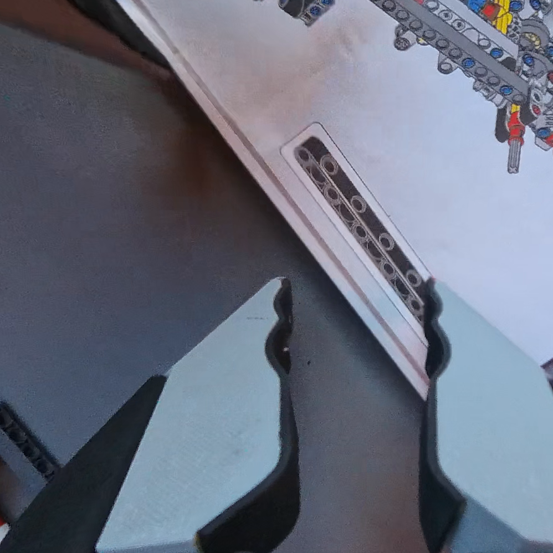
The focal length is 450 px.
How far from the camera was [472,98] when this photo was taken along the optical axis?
148mm

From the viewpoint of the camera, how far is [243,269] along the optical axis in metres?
0.173

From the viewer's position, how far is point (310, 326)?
168mm

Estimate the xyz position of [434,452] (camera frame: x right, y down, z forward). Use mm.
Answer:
(27, 30, 70)

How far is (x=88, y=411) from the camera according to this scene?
0.191 meters

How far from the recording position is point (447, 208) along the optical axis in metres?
0.151

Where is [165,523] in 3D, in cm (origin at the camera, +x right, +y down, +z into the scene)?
(-1.6, 3.6, 6.6)

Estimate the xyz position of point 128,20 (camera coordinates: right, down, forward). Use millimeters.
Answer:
(-39, -70, 144)

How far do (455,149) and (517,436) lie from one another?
4.28 inches

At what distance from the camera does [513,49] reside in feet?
0.472

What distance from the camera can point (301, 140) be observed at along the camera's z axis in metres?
0.162

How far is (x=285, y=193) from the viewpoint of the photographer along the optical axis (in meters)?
0.165

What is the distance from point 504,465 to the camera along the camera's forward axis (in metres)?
0.065
